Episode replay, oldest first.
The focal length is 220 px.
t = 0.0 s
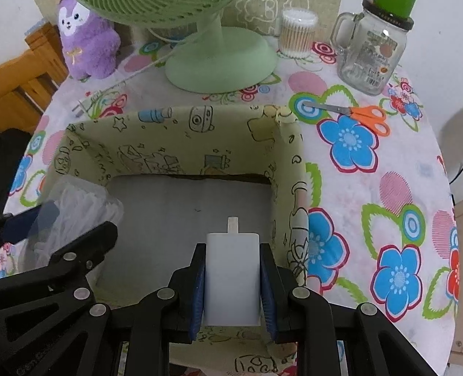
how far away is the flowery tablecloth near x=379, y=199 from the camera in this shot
0.209 meters

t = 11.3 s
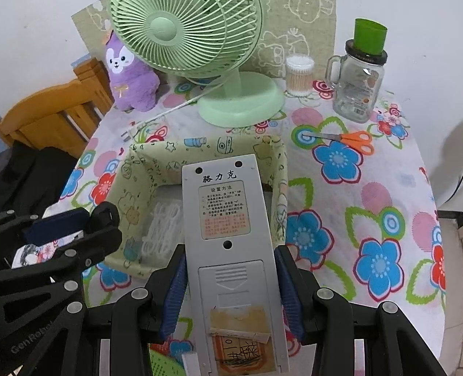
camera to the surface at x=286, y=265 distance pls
0.095 meters

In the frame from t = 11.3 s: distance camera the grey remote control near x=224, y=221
0.111 meters

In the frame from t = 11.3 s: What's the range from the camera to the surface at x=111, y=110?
0.510 meters

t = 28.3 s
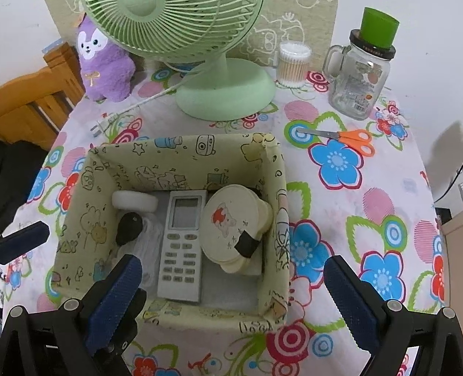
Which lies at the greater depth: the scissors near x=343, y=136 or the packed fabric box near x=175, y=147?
The scissors

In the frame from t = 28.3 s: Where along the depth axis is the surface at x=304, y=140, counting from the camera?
0.308 meters

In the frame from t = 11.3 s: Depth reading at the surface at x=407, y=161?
0.297 meters

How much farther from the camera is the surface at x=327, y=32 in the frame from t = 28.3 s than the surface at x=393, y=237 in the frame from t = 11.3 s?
0.076 meters

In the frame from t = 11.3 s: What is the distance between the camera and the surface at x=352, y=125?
0.354 meters

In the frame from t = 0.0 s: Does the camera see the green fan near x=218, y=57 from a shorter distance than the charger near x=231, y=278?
Nope

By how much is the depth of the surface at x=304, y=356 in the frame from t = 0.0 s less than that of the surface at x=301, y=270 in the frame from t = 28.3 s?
0.179 meters

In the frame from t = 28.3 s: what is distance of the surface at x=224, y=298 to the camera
0.209 meters

